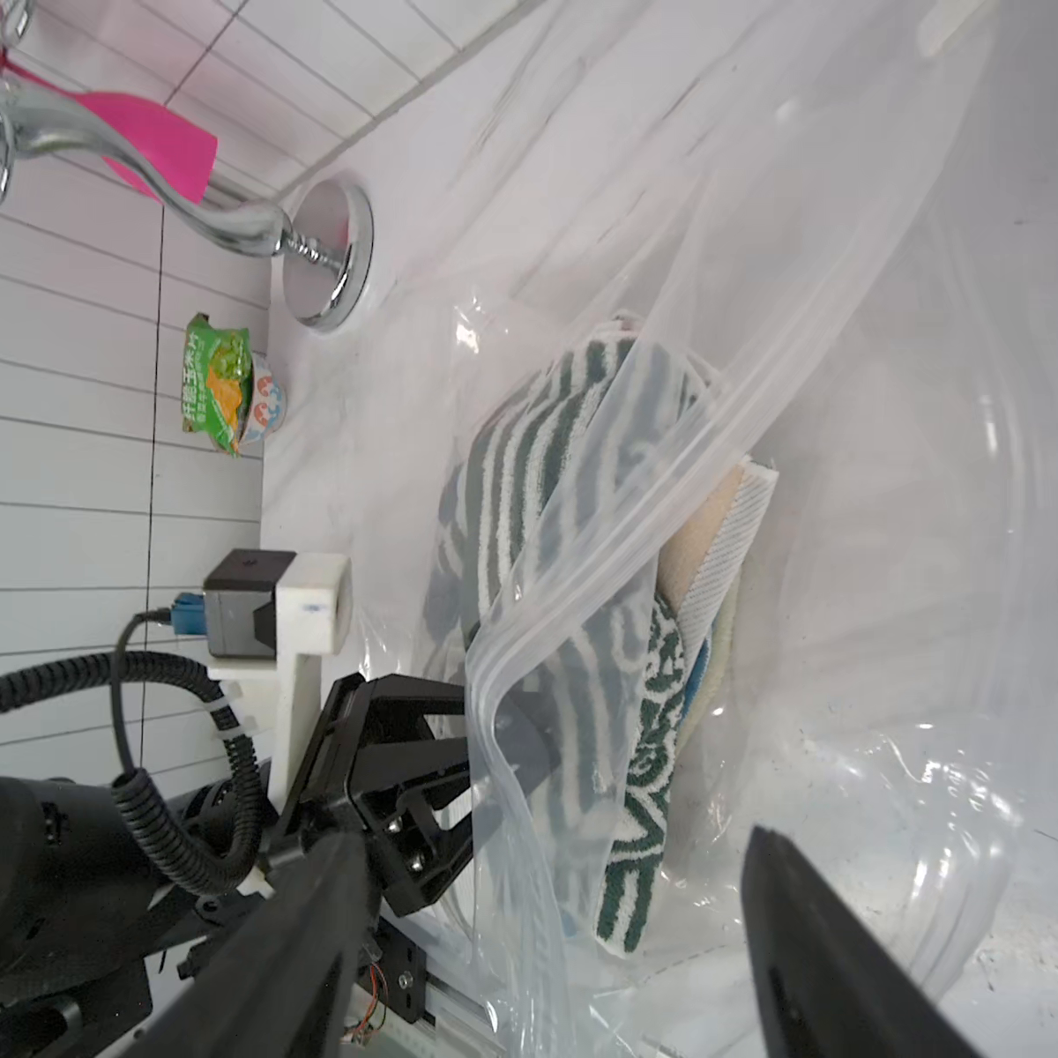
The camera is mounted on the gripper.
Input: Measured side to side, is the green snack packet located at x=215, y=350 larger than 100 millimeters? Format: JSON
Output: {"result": false}
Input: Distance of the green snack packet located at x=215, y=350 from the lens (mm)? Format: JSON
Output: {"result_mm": 640}
